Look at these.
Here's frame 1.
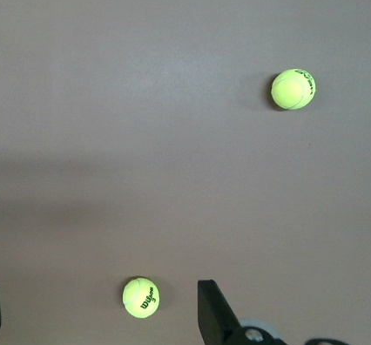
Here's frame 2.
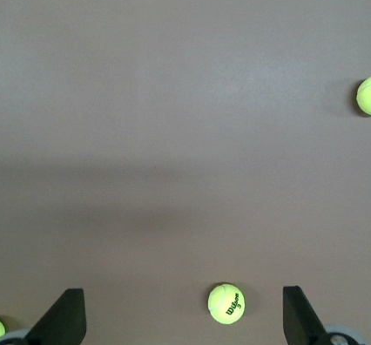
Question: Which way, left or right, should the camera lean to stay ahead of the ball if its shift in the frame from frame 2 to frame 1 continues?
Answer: left

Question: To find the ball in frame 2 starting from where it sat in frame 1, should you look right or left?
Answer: right

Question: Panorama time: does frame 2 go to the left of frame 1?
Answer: yes

